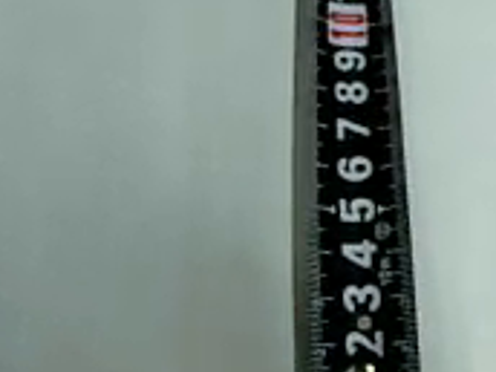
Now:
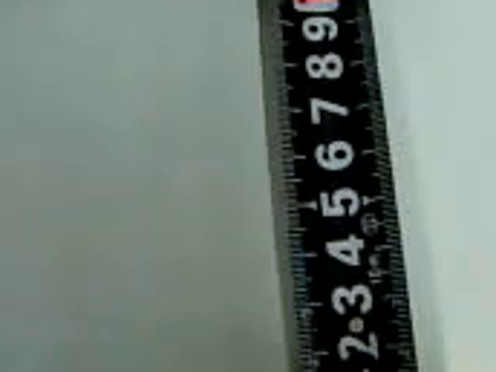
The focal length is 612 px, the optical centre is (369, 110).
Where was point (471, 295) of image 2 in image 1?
[449, 30]
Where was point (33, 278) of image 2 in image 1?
[98, 16]
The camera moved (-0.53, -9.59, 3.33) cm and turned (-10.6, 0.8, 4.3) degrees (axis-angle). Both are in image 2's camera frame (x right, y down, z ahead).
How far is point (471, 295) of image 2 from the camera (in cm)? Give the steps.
Match in image 1: (449, 30)
Lens distortion: too large to triangulate
Depth by eye ≈ 13.0 cm
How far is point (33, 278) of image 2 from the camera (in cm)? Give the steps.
Match in image 1: (98, 16)
Lens distortion: too large to triangulate
Depth by eye ≈ 13.2 cm
